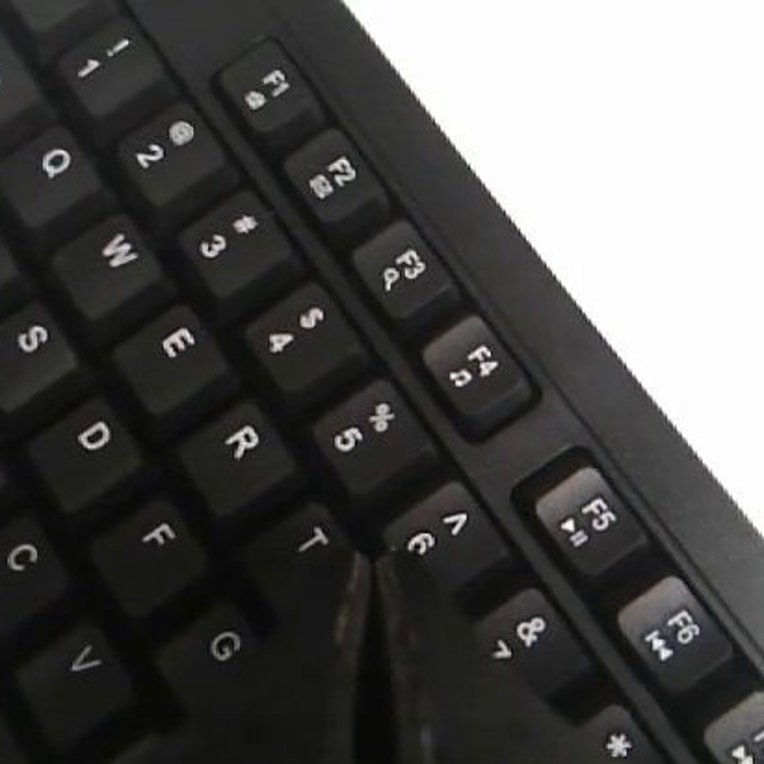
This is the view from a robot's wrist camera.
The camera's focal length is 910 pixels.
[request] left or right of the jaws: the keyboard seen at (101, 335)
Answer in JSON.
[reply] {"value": "left"}
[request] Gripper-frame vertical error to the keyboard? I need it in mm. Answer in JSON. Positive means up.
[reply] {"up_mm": 33}
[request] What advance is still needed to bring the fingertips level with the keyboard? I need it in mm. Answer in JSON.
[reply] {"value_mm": 41}
